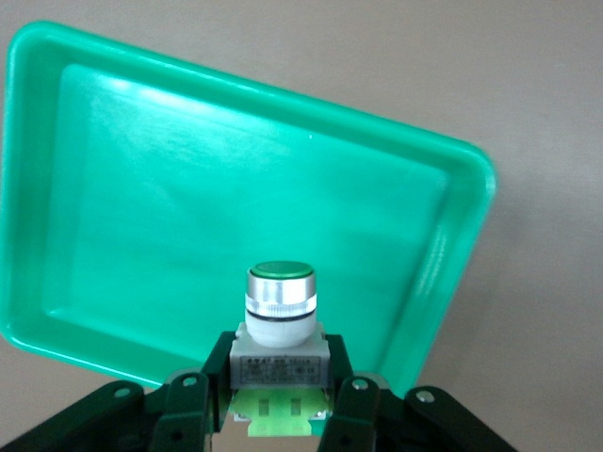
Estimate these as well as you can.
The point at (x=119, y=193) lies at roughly 28 cm from the camera.
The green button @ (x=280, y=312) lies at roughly 13 cm from the camera.
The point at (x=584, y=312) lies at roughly 28 cm from the camera.
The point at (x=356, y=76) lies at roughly 25 cm from the camera.
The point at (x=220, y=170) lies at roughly 27 cm from the camera.
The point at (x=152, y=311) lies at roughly 31 cm from the camera.
